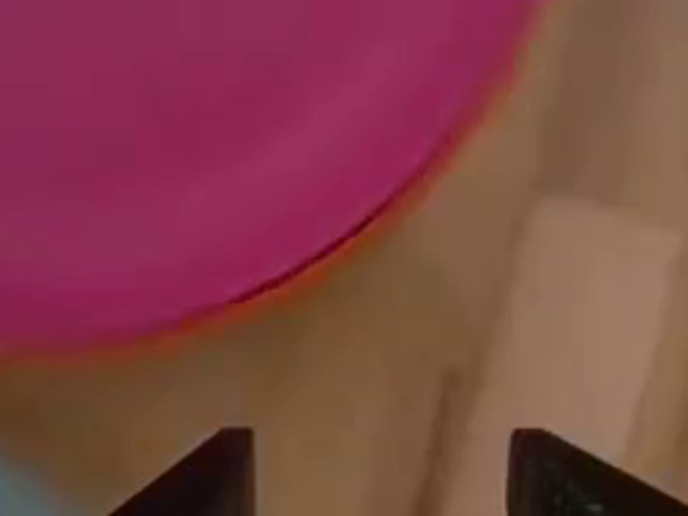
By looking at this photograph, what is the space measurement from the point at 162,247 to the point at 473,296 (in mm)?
97

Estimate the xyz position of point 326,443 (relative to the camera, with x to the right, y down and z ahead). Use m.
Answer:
(-0.005, 0.052, 0.245)

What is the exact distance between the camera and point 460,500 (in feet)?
0.811

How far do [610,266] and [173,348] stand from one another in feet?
0.402

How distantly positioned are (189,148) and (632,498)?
0.413 ft

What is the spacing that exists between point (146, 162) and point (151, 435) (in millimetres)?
91

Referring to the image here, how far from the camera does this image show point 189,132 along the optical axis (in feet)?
0.608

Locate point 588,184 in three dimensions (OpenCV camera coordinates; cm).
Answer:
(6.6, -2.0, 24.6)

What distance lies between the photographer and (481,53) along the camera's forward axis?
176mm

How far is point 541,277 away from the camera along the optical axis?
0.807 feet

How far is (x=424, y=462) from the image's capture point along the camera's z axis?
246mm

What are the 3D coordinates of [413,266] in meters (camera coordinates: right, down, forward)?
(0.019, 0.003, 0.244)

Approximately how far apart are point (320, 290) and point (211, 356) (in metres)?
0.035

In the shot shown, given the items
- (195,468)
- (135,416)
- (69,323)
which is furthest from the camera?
(135,416)

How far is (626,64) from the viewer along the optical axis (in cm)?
24.5

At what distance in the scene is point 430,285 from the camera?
245mm

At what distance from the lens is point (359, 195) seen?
0.180 m

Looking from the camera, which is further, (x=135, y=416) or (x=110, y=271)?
(x=135, y=416)

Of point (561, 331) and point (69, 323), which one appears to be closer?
point (69, 323)

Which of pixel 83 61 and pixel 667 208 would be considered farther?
pixel 667 208

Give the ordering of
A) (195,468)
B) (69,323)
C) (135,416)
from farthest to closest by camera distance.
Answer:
(135,416)
(69,323)
(195,468)

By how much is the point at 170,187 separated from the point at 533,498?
0.373 ft

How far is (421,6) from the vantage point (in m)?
0.180
